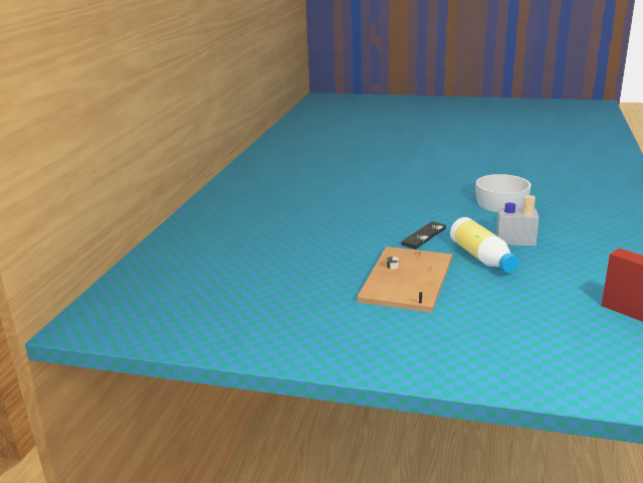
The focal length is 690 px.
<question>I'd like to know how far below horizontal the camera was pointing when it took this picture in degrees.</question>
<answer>25</answer>
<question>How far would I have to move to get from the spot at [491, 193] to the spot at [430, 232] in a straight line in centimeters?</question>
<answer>18</answer>
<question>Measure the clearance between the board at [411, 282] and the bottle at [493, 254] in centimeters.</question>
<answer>3</answer>
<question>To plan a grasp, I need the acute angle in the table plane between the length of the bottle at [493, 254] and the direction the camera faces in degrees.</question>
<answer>20</answer>
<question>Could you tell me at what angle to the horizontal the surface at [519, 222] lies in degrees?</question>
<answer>90</answer>
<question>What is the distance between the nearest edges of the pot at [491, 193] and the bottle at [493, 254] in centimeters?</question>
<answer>14</answer>
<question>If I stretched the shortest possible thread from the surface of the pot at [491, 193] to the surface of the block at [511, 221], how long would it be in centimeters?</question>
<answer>11</answer>
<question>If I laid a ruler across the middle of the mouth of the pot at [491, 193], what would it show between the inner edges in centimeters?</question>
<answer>10</answer>
